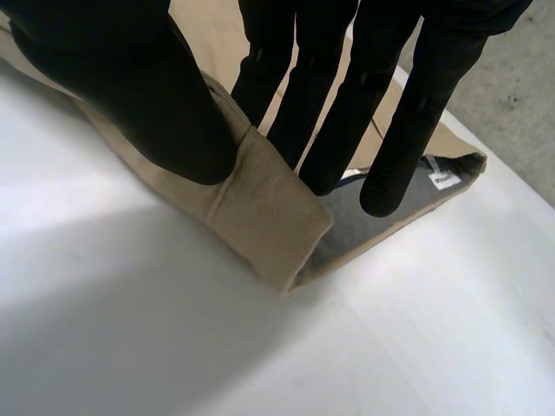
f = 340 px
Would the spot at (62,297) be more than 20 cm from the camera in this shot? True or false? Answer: false
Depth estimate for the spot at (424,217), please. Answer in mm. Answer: Its depth is about 270 mm.
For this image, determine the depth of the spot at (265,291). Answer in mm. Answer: Depth: 156 mm.
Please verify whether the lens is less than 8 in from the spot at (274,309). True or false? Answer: true
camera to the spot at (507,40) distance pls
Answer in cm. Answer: It's 53.9 cm away.
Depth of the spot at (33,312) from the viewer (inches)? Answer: Estimated at 4.4 in.
